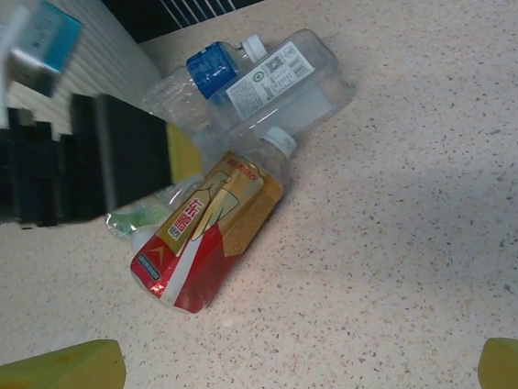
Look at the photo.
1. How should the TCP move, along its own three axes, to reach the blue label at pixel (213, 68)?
Left by 9.5 cm, up by 5.1 cm, forward by 36.8 cm
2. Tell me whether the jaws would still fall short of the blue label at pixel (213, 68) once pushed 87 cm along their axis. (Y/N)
N
